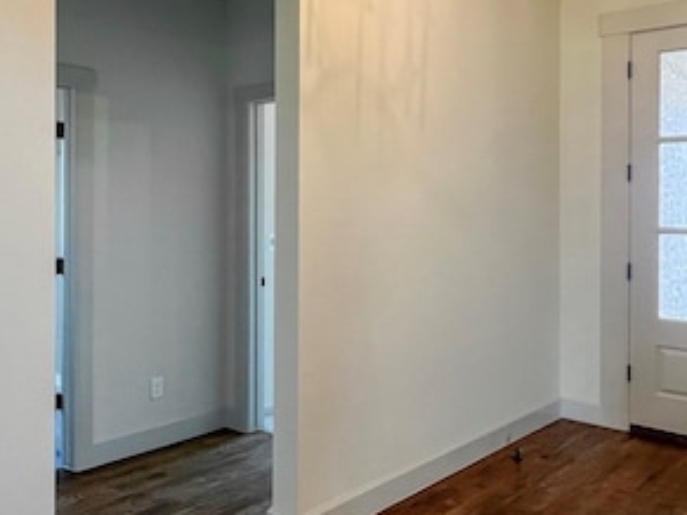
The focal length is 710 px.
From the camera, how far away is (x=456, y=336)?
3.78m

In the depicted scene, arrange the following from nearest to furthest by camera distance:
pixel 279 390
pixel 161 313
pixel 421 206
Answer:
pixel 279 390
pixel 421 206
pixel 161 313

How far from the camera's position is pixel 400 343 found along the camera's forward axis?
3.37 metres

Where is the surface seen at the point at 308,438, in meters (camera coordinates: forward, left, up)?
(2.90, 0.15, -0.70)

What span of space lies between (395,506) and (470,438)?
28.7 inches

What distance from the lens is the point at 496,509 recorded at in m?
3.37

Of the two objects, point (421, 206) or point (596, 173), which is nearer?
point (421, 206)

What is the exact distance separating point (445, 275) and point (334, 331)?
0.89 meters

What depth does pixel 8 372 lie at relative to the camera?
1916mm

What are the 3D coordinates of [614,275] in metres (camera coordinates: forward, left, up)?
(4.48, -1.61, -0.09)

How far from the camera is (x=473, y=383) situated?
3.93 m

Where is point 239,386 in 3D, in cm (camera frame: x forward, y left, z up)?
(451, 67, -79)

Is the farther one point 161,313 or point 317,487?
point 161,313

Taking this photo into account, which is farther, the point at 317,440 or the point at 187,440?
the point at 187,440

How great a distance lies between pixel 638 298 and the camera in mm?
4405

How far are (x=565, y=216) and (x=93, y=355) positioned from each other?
2979 mm

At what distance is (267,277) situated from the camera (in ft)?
15.0

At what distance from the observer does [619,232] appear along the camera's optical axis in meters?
4.44

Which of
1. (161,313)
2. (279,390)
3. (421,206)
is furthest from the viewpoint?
(161,313)

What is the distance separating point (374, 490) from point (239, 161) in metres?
2.13

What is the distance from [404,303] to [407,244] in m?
0.27

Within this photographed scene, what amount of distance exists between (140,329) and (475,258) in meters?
1.91

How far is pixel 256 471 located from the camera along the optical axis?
12.5 ft
